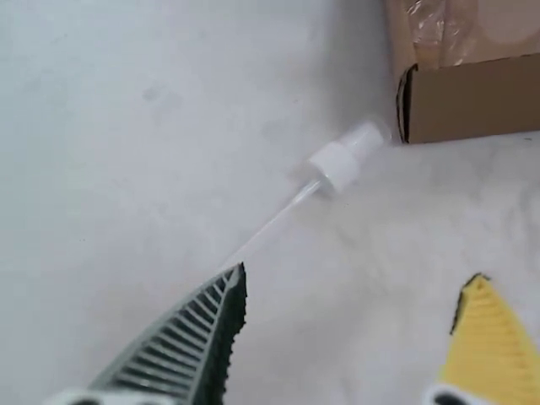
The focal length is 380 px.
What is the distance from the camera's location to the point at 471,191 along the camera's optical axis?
17.7 cm

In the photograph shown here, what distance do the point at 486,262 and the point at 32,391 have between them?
218mm

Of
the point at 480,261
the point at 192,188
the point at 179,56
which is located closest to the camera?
the point at 480,261

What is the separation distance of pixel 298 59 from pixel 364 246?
131 mm

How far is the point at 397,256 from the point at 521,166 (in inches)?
2.85

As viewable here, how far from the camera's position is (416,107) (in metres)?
0.172

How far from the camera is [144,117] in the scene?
9.86 inches

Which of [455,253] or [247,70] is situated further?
[247,70]

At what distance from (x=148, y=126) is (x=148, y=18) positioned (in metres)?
0.112

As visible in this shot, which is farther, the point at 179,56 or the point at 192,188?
the point at 179,56

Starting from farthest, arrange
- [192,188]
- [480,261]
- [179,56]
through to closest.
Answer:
[179,56]
[192,188]
[480,261]

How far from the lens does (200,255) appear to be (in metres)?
0.195

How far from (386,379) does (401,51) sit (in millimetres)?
141

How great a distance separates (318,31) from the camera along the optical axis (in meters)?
0.248

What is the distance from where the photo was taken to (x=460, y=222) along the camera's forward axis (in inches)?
6.77

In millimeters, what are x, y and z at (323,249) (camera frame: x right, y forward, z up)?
(25, 181, -22)

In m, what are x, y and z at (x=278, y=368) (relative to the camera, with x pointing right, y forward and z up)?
(0.003, 0.163, -0.071)

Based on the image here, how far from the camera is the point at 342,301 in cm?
16.9

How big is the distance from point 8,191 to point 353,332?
0.233m

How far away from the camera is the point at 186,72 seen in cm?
26.1

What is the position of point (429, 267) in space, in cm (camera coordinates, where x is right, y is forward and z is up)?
(6.9, 16.7, -2.8)

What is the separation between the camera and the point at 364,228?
7.13 inches

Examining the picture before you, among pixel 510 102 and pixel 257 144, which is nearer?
pixel 510 102
